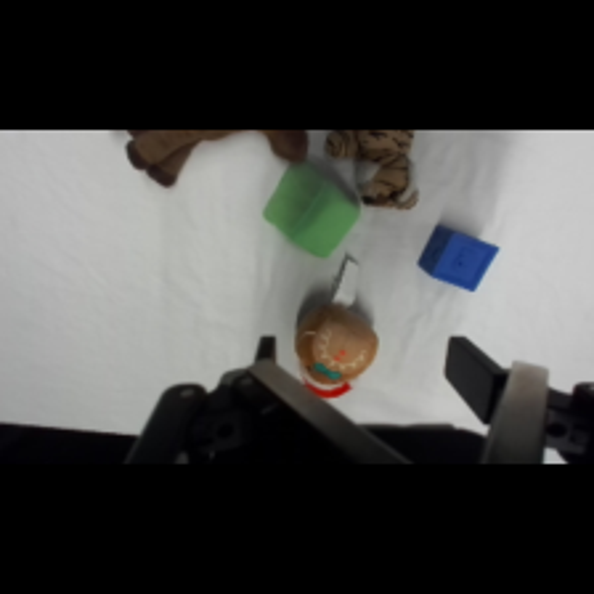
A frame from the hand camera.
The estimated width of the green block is 97 millimetres.
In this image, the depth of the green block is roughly 352 millimetres.
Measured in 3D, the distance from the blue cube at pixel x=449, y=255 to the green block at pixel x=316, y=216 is 152 millimetres.
